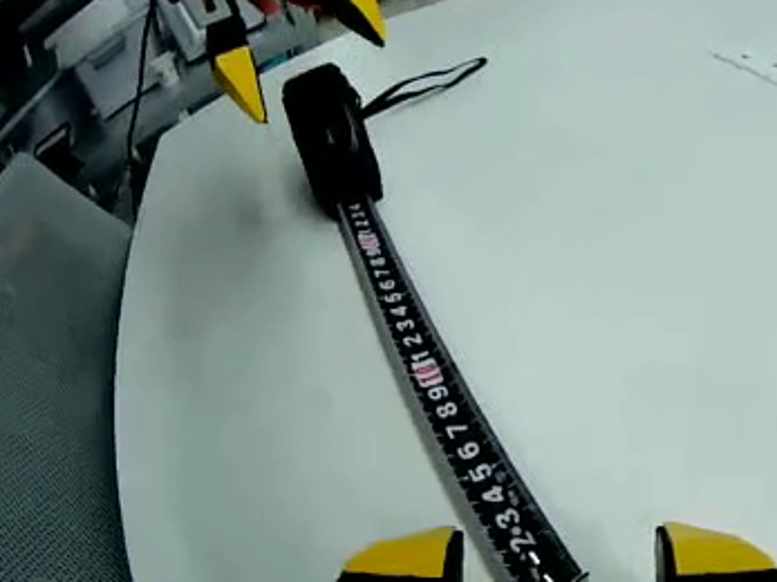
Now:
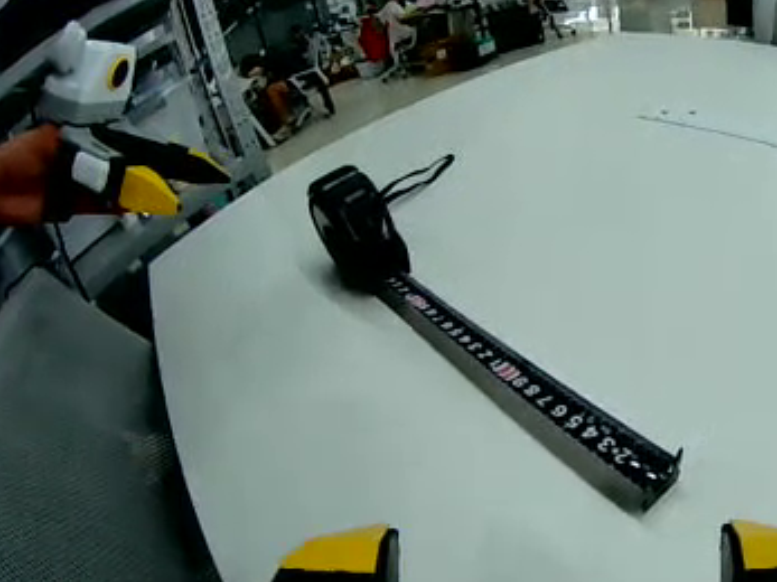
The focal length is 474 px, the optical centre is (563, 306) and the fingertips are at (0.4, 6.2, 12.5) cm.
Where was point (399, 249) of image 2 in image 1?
[370, 169]
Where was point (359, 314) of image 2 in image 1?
[315, 246]
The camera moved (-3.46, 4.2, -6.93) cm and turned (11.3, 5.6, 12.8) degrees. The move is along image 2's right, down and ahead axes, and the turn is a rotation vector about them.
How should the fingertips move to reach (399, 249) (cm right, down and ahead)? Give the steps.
Match in image 1: (370, 169)
Lens distortion: too large to triangulate
Estimated depth ≈ 33.5 cm
Right of the camera ≈ -12.1 cm
Down from the camera ≈ -4.3 cm
From the fingertips = (right, down, depth) - fingertips = (-12.1, -4.3, 33.5) - (0.4, 6.2, 12.5) = (-12.5, -10.5, 21.0) cm
Between the fingers? no
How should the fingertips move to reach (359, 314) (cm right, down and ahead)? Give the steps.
Match in image 1: (315, 246)
Lens distortion: too large to triangulate
Estimated depth ≈ 32.3 cm
Right of the camera ≈ -14.9 cm
Down from the camera ≈ 0.5 cm
From the fingertips = (right, down, depth) - fingertips = (-14.9, 0.5, 32.3) - (0.4, 6.2, 12.5) = (-15.3, -5.7, 19.8) cm
Between the fingers? no
